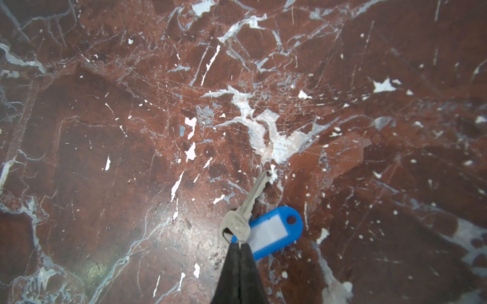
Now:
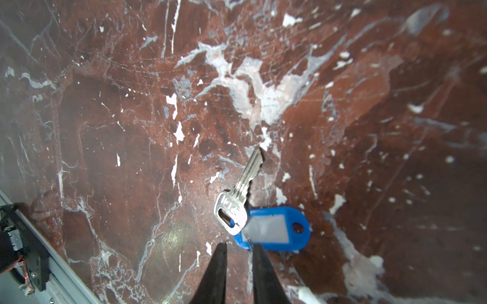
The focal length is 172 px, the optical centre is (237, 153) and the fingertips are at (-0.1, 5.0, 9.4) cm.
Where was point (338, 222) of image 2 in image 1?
[322, 251]
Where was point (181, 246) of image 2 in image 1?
[164, 266]
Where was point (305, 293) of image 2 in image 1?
out of view
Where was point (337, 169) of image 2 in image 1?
[325, 208]
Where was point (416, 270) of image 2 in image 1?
[374, 294]
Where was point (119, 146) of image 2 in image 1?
[114, 149]
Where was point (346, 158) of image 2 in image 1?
[332, 201]
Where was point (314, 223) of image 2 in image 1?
[303, 251]
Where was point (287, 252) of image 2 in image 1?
[276, 277]
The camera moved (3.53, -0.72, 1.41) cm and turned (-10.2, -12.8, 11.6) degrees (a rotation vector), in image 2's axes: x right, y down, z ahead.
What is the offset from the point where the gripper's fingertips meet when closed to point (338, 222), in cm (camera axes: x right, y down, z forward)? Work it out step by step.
Match in image 1: (322, 251)
Lens distortion: small
With the camera's turn undone = (322, 251) rotated by (10.2, 12.8, -11.6) degrees = (385, 202)
Shift in x = 385 - 338 = 47 px
Pixels from centre = 385 - 237 = 148 px
Depth = (focal length * move right - pixels from centre * move ahead) / shift = (172 * 3.53 - 148 * 1.41) / 47 = (607.16 - 208.68) / 47 = 398.48 / 47 = 8.5 cm
Right of the camera ≈ 5.0 cm
Down from the camera ≈ 3.2 cm
Offset = (right, down, depth) - fingertips = (5.0, 3.2, 8.5) - (-0.1, 5.0, 9.4) = (5.1, -1.8, -0.9) cm
Between the fingers? no
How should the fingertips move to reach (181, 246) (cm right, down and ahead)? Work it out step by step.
Match in image 1: (164, 266)
Lens distortion: small
With the camera's turn undone = (164, 266) rotated by (10.2, 12.8, -11.6) degrees = (228, 229)
Shift in x = 228 - 181 = 47 px
Pixels from centre = 228 - 237 = -9 px
Depth = (focal length * move right - pixels from centre * move ahead) / shift = (172 * 3.53 - (-9) * 1.41) / 47 = (607.16 - (-12.69)) / 47 = 619.85 / 47 = 13.2 cm
Right of the camera ≈ -4.3 cm
Down from the camera ≈ 6.7 cm
Offset = (right, down, depth) - fingertips = (-4.3, 6.7, 13.2) - (-0.1, 5.0, 9.4) = (-4.2, 1.7, 3.8) cm
Between the fingers? no
